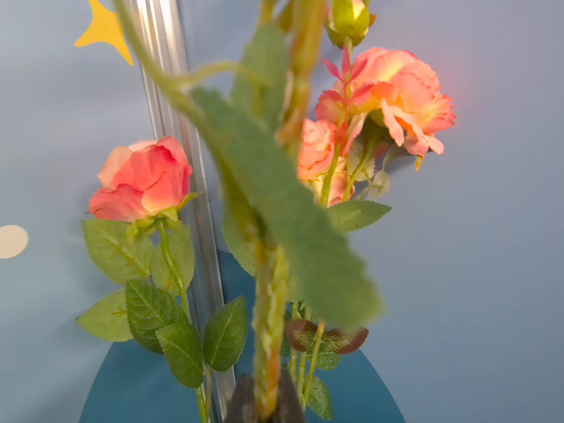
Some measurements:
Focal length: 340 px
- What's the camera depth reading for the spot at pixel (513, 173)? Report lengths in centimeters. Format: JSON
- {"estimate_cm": 21.8}
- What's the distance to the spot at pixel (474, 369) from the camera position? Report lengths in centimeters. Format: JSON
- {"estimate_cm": 26.6}
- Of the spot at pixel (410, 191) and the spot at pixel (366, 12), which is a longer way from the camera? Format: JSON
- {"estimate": "spot at pixel (410, 191)"}
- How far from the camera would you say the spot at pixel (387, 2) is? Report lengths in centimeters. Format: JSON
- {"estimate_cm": 23.0}
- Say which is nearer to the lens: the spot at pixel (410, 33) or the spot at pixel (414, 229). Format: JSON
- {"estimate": "spot at pixel (410, 33)"}
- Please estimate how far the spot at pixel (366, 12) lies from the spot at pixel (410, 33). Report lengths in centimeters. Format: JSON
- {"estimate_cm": 4.2}
